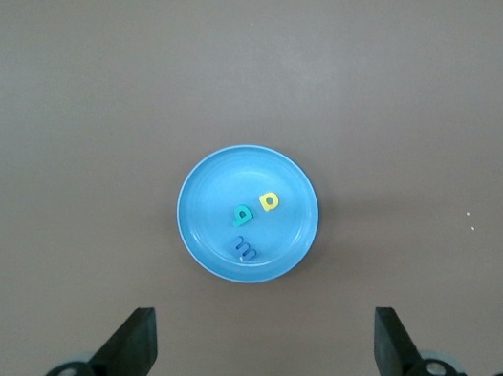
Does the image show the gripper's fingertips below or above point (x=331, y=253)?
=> below
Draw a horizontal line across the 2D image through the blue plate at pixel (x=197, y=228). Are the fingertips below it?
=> yes
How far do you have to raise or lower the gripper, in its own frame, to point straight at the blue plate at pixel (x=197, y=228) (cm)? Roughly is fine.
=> 5 down
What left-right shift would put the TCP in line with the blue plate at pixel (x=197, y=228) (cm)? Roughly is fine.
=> 12 left
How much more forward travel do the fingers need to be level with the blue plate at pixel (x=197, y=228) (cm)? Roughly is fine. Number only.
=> 36
